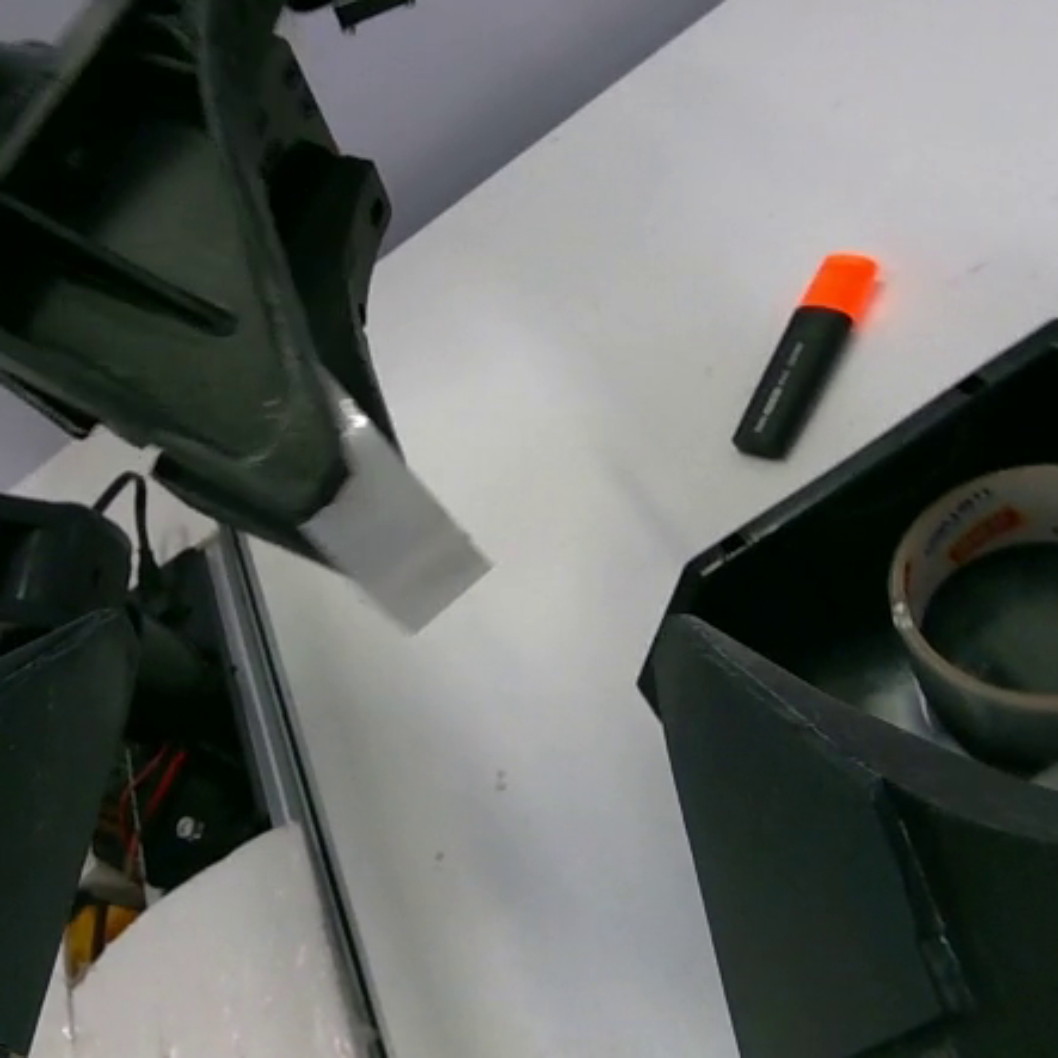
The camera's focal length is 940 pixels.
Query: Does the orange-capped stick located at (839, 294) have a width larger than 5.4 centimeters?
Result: no
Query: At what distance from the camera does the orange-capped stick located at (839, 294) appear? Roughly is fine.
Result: Roughly 0.42 meters from the viewpoint.
